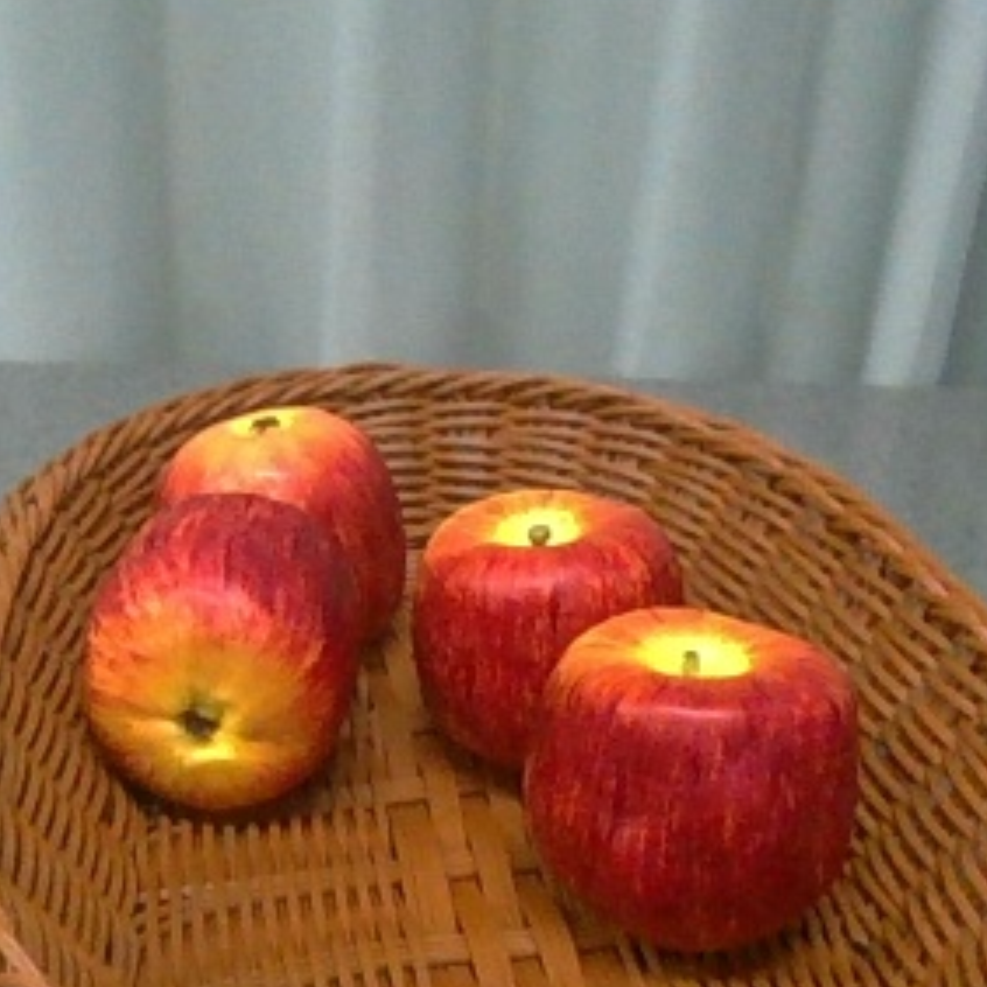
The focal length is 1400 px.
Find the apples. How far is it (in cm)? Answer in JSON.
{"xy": [691, 771], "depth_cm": 27.1}
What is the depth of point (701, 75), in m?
0.605
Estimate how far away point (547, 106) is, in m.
0.645
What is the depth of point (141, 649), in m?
0.314
